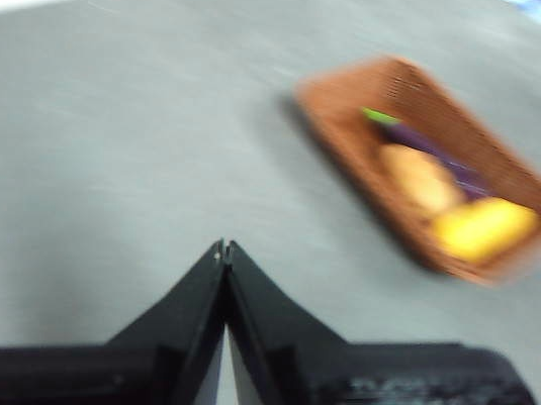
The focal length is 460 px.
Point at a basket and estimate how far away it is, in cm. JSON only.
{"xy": [391, 86], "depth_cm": 63.1}
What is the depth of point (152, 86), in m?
0.635
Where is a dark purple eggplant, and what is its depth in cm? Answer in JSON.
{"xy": [470, 182], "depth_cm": 53.5}
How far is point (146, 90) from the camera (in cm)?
62.9
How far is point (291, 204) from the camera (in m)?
0.537
